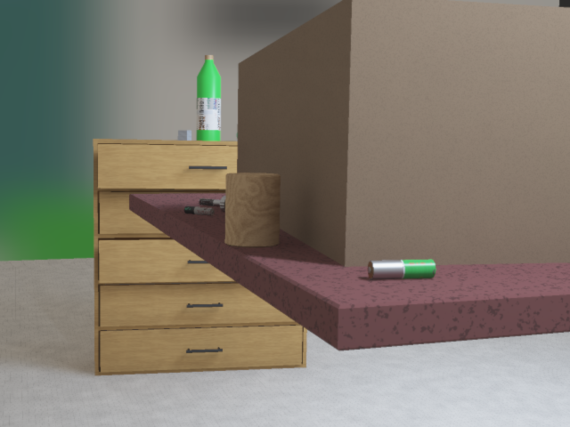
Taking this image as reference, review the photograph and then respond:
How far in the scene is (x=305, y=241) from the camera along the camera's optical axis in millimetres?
756

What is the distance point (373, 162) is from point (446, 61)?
10.3 cm

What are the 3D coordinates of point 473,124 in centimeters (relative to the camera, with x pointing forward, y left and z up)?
(63.6, -15.8, 7.5)

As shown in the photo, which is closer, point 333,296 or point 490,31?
point 333,296

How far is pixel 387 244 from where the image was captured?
2.070ft

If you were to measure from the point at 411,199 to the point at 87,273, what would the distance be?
13.853 feet

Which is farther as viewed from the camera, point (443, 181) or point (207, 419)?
point (207, 419)

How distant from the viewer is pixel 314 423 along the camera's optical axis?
7.407 feet

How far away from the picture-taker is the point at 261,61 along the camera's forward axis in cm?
99.3

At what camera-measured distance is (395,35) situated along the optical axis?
614 millimetres

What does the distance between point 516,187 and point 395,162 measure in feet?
0.367

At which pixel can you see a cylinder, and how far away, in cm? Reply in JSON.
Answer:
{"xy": [252, 209], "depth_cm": 71.7}

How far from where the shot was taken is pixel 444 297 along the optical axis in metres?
0.510

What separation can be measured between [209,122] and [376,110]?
2.172 meters

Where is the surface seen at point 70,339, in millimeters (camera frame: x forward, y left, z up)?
(3136, 887, -522)

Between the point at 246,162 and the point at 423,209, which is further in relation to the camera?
the point at 246,162

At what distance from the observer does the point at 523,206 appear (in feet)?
2.145

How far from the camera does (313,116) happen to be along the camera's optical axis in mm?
727
